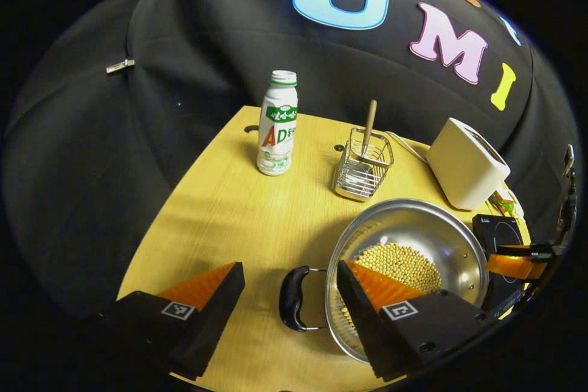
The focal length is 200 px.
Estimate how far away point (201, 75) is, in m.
0.50
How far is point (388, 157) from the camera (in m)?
0.32
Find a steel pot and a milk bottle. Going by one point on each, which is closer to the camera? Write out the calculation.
Steel pot: pixel (436, 228), depth ≈ 25.3 cm
Milk bottle: pixel (277, 127), depth ≈ 28.1 cm
Compare the depths: 25.3 < 28.1
Closer to the camera: steel pot
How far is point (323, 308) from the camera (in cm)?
19.0
